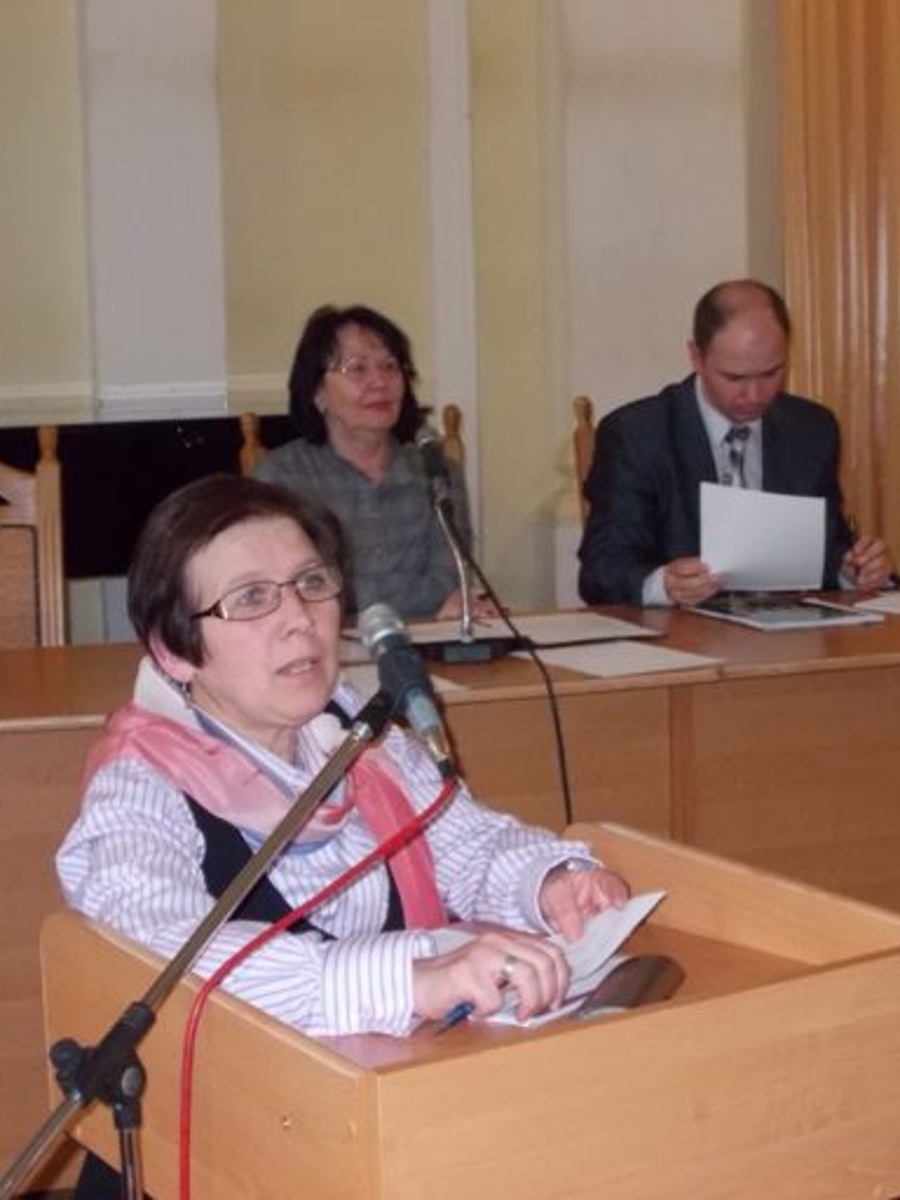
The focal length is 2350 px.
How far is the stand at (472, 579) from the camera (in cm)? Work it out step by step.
Opposite edges: (435, 477), (518, 647)
True size ~ 29.7 cm
Apparent size = sqrt((518 - 435)**2 + (647 - 477)**2) = 189 px
Depth = focal length * true size / apparent size = 2350 * 29.7 / 189 = 369.3 cm
